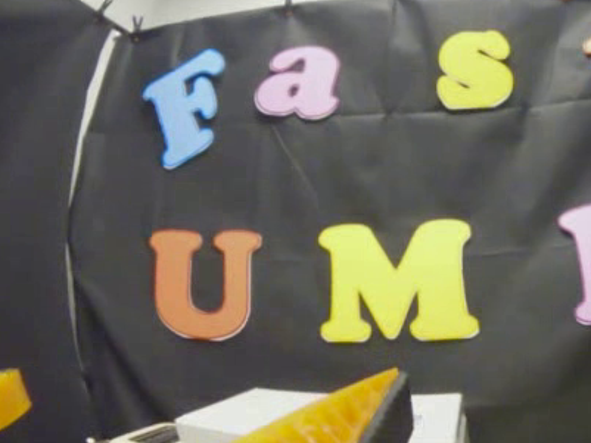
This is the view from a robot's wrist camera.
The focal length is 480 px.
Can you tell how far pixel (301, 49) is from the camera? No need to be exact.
Approximately 125 centimetres
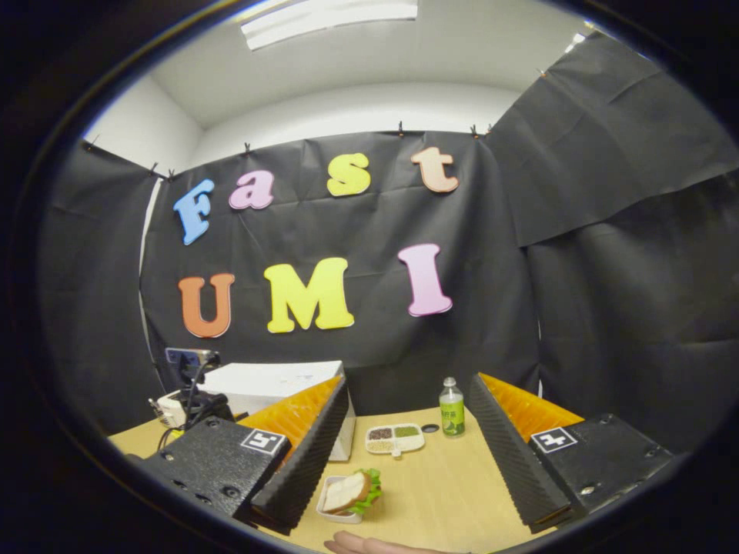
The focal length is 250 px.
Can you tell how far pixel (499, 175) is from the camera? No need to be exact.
Approximately 98 centimetres
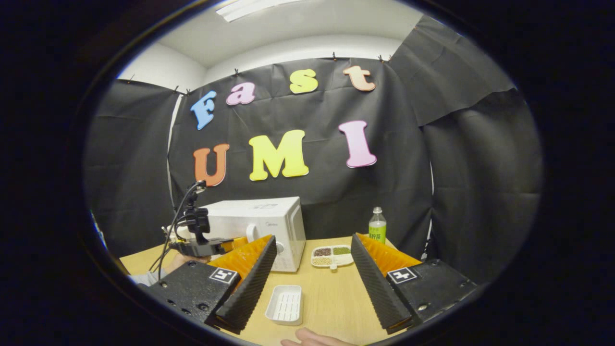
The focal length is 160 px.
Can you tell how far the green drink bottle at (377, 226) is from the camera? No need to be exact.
Approximately 47 centimetres
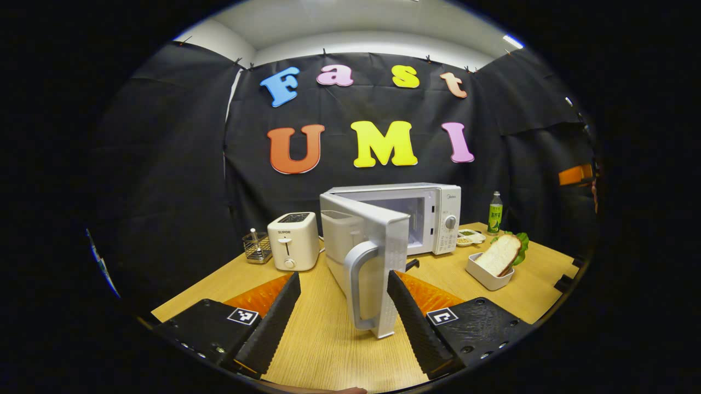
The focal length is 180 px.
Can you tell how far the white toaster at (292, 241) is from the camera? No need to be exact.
Approximately 43 centimetres
